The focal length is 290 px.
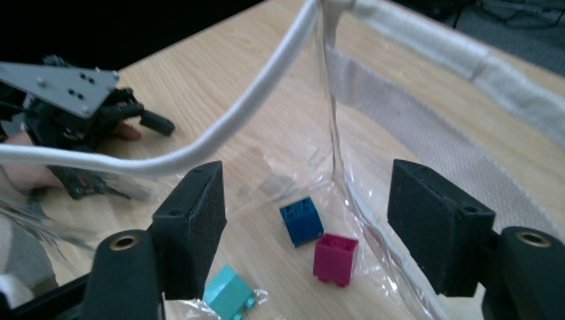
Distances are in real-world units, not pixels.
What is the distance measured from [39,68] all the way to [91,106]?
0.044m

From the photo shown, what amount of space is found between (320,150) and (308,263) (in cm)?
13.0

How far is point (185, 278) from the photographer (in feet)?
0.230

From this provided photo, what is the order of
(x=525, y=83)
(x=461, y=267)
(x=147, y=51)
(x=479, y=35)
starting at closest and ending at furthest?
(x=461, y=267)
(x=525, y=83)
(x=147, y=51)
(x=479, y=35)

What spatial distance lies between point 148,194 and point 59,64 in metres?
0.146

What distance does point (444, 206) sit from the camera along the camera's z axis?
2.86 inches

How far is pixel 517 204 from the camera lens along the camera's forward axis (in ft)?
0.401

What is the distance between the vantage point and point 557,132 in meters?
0.090

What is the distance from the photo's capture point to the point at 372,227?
27.7 centimetres

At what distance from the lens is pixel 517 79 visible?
0.097 m

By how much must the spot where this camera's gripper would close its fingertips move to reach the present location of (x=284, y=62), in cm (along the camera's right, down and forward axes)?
(-0.8, -4.5, 0.1)

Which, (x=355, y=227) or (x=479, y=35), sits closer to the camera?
(x=355, y=227)

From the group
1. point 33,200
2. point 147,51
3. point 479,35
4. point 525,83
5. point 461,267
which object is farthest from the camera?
point 479,35

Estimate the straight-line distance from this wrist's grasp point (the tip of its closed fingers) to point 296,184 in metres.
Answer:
0.202

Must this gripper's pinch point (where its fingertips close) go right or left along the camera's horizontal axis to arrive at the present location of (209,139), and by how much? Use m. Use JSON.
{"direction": "left", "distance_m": 0.034}

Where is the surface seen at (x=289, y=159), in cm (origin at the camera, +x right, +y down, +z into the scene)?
(0.9, -0.1, 33.3)

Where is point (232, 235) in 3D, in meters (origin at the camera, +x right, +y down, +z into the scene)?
(-0.049, 0.075, 0.288)

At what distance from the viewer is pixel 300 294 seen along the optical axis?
0.820ft

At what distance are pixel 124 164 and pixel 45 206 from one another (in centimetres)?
32.3

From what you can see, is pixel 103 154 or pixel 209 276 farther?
pixel 103 154

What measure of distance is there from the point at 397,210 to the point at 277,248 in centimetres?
19.6

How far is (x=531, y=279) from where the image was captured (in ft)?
0.175

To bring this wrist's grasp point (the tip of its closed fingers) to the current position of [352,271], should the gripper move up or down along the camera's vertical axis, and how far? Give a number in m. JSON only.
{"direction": "down", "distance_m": 0.087}

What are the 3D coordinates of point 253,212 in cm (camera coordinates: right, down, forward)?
(-2.9, 5.4, 30.0)

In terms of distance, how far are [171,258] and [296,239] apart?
20.6cm

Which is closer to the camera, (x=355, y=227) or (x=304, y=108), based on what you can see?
(x=355, y=227)

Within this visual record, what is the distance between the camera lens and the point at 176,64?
46.0cm
